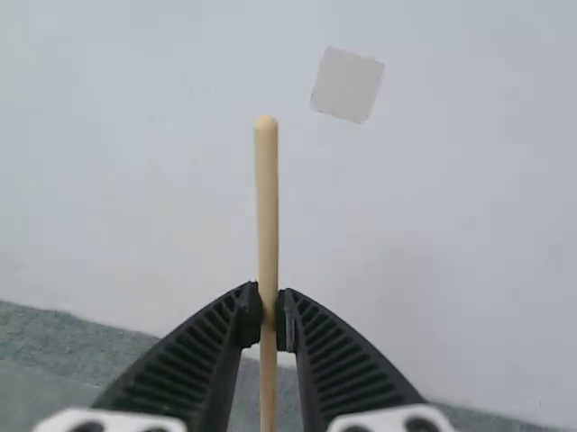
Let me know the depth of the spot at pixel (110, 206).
~47.5 cm
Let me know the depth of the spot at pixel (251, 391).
~49.4 cm
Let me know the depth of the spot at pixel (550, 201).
~41.5 cm
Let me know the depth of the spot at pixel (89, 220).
~48.7 cm
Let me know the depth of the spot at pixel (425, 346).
~50.1 cm
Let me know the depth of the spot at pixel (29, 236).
~50.6 cm
